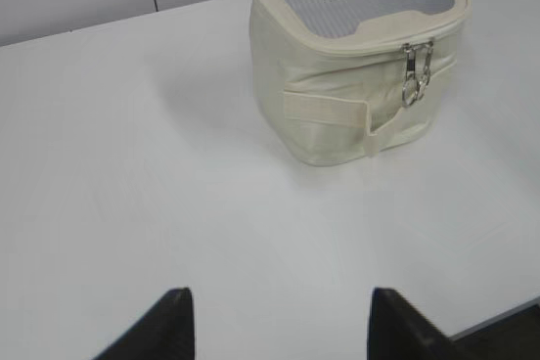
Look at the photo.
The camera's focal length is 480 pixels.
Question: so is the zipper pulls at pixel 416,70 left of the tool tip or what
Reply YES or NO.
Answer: NO.

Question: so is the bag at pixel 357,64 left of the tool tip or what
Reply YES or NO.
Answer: NO.

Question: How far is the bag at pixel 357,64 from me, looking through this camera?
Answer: Approximately 37.5 centimetres.

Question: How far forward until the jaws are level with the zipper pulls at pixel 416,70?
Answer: Approximately 31.9 centimetres.

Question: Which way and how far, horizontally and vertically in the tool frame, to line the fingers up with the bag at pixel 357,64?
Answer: Right 6.4 centimetres, up 3.3 centimetres.

